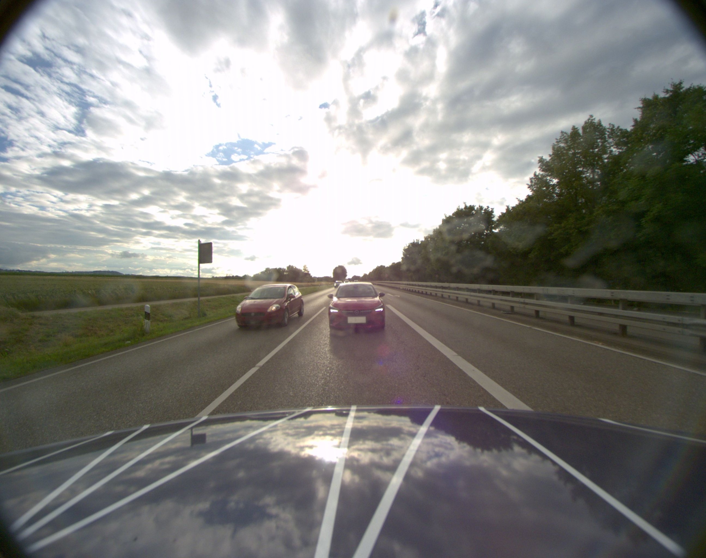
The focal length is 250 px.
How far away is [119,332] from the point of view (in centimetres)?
959

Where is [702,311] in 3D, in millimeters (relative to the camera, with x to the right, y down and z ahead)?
(5875, 492, 4189)

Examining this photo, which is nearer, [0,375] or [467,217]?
[0,375]

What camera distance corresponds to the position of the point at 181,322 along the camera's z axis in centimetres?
1144

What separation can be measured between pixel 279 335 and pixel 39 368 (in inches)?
198

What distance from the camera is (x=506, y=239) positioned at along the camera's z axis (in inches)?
1007

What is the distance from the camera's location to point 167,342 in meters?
7.32

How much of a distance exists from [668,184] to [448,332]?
14570mm

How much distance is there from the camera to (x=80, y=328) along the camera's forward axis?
8.85m

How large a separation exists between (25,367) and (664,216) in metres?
23.8

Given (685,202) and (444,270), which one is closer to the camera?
(685,202)

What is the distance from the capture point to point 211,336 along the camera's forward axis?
26.2 ft

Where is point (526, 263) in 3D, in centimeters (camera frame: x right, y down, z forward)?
(1808, -191, 2610)

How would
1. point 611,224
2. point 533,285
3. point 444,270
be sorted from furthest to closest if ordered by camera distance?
point 444,270
point 533,285
point 611,224

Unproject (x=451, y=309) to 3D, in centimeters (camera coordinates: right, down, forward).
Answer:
(500, 140, 1274)

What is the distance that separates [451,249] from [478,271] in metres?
5.39

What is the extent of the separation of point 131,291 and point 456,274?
150ft

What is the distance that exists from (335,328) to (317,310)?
6950 mm

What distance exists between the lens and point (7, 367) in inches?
214

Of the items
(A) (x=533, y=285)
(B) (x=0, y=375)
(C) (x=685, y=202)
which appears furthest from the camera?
(A) (x=533, y=285)

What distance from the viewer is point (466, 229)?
123ft

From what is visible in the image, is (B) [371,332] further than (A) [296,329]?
No

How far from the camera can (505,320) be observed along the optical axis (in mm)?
8810
